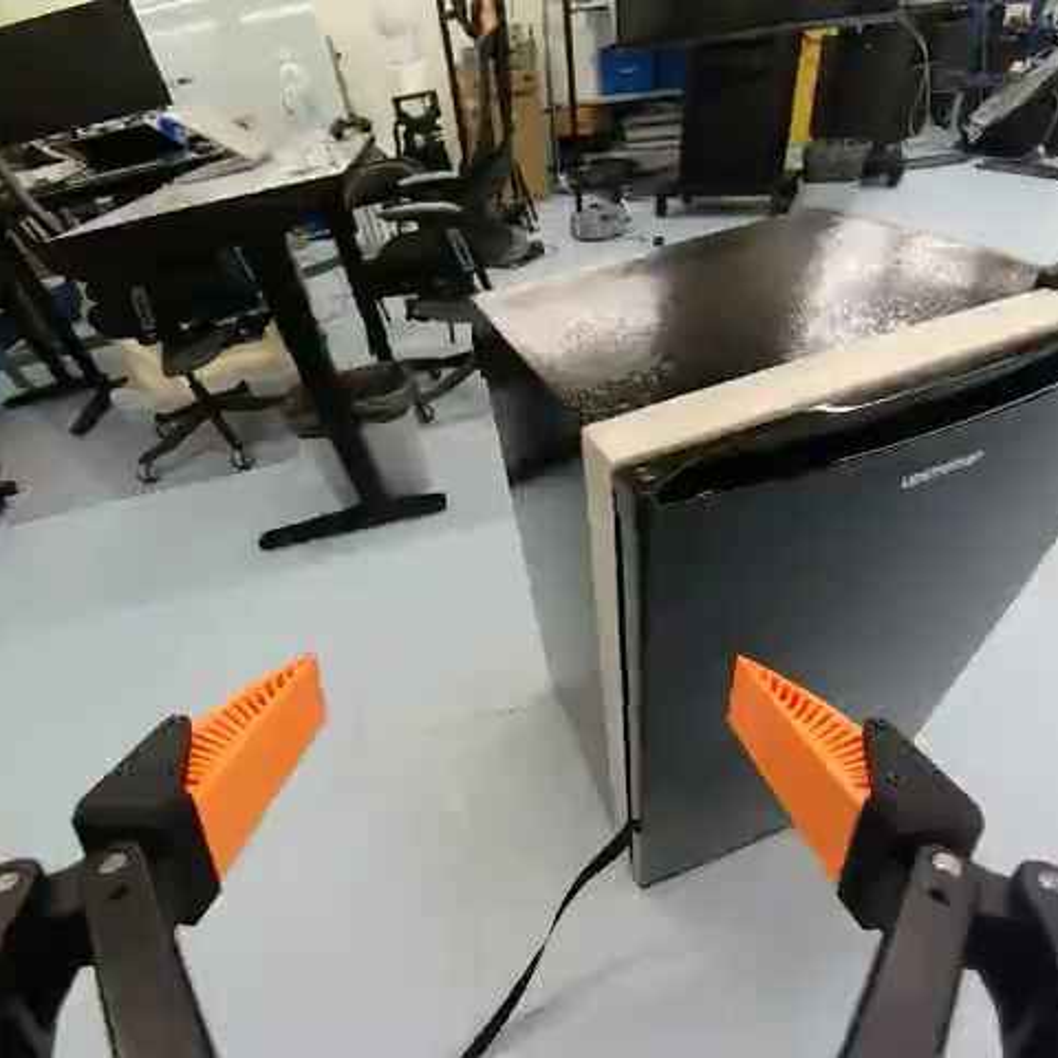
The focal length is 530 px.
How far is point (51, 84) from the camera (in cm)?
126.6
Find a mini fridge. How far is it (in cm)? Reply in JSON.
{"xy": [805, 439], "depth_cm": 33.8}
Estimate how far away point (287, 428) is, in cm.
207.7
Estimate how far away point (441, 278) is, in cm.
159.3
